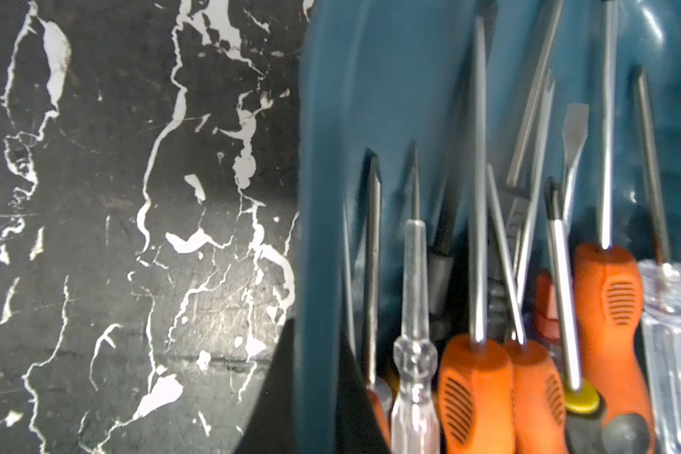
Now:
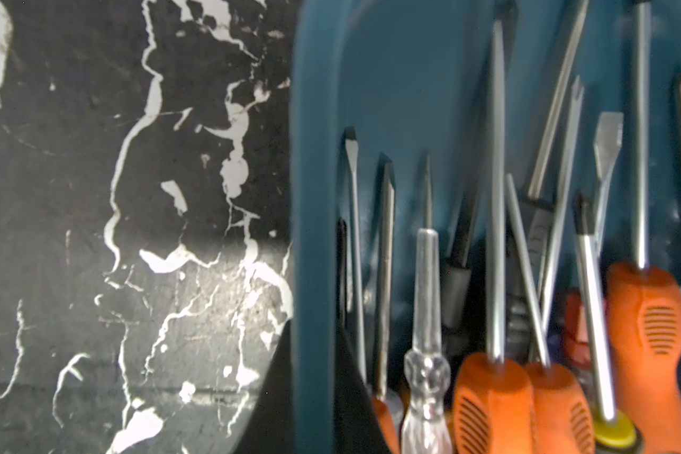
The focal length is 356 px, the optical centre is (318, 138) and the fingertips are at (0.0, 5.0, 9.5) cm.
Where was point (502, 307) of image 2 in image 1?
[484, 291]
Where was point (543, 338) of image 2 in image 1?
[519, 317]
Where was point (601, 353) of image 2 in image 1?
[569, 328]
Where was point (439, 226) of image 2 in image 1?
[425, 217]
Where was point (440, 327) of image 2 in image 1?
[427, 314]
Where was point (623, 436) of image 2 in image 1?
[588, 403]
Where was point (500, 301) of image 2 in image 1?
[482, 285]
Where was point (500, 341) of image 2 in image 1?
[482, 323]
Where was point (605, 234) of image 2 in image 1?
[573, 218]
